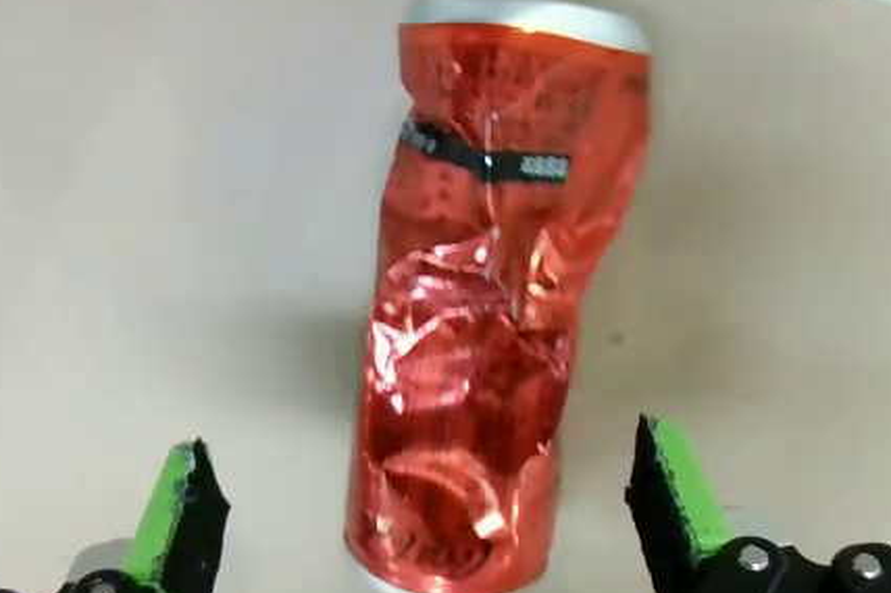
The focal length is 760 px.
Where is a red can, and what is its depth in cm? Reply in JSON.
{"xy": [523, 132], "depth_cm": 12.8}
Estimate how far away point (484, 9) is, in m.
0.126
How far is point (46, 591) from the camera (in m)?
0.243
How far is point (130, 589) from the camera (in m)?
0.093
